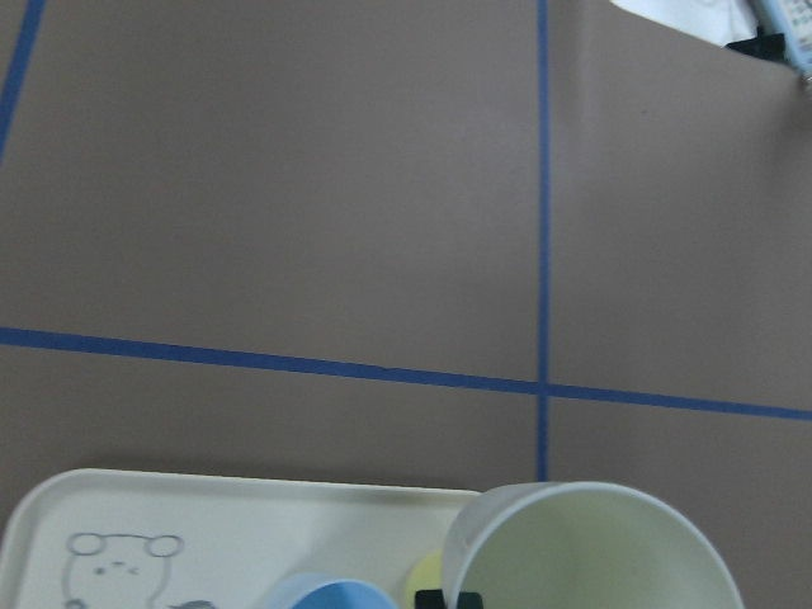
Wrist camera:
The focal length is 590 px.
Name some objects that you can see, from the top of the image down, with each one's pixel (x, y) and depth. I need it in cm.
white tray: [117, 539]; 33.2 cm
yellow cup: [426, 575]; 39.1 cm

